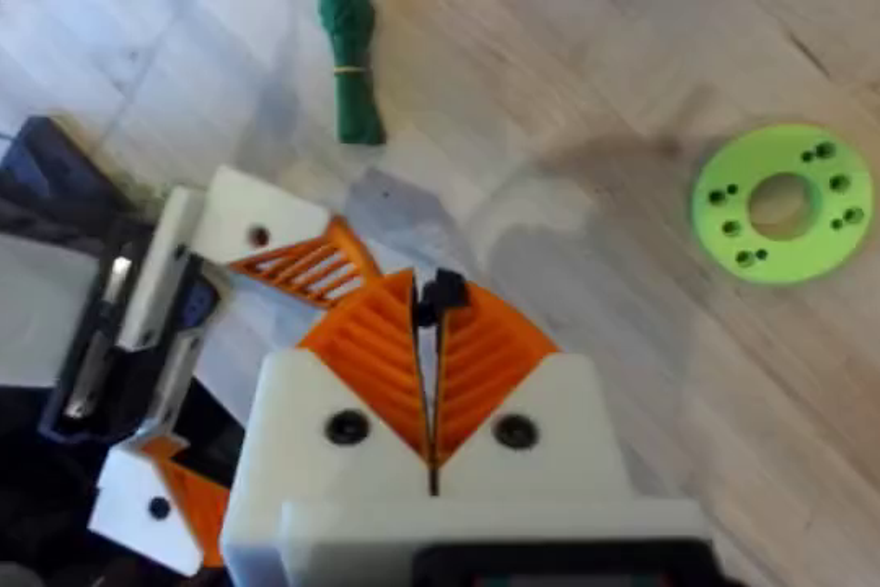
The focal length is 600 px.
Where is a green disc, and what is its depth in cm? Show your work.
Location: (797, 149)
Edges: (782, 124), (782, 282)
Span in pixels = 282 - 124 = 158 px
Real span ≈ 8.9 cm
Distance from the camera = focal length * real span / span in pixels = 600 * 8.9 / 158 = 33.8 cm
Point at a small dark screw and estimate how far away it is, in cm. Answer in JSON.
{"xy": [349, 423], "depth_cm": 14.0}
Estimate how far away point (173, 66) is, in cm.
43.4
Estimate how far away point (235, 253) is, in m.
0.245
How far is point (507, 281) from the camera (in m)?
0.401
